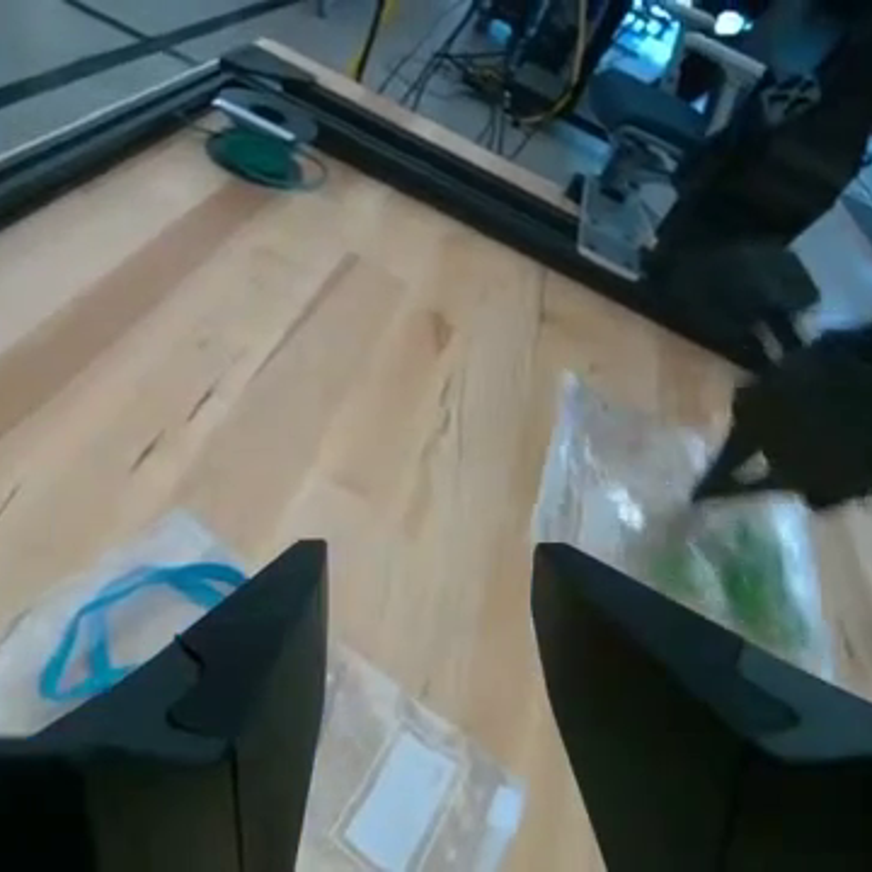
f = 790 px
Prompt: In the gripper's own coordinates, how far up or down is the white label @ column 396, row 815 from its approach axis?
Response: You'd move 5.2 inches down.

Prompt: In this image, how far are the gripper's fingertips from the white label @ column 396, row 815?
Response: Looks like 6.3 inches.

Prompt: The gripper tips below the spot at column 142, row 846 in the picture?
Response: No.

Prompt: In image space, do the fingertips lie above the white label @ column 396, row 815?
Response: Yes.

